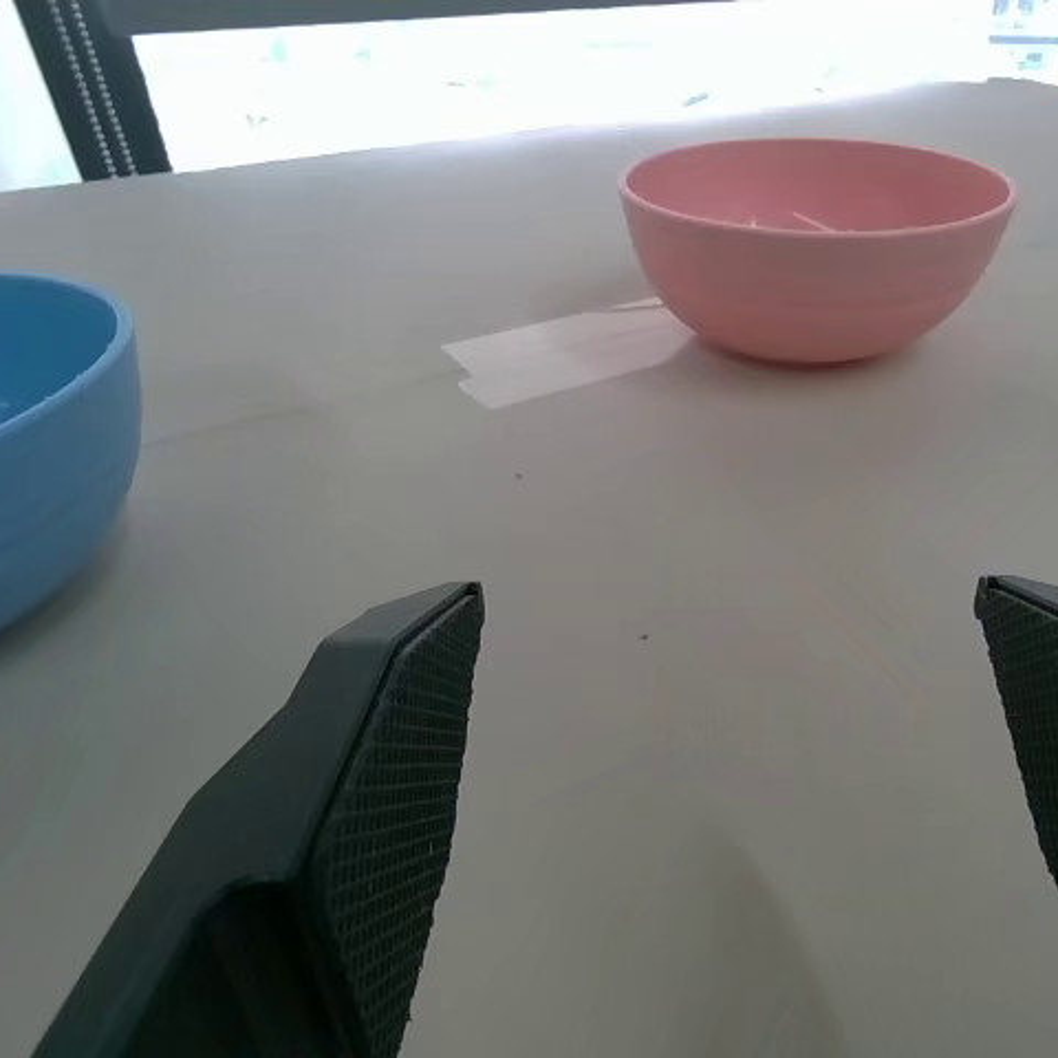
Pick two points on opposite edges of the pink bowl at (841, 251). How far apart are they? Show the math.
Real size ≈ 12.0 cm
Edges: (638, 251), (992, 251)
Apparent size = 992 - 638 = 354 px
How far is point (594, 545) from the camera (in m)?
0.226
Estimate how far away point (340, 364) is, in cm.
33.1
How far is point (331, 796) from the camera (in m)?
0.062
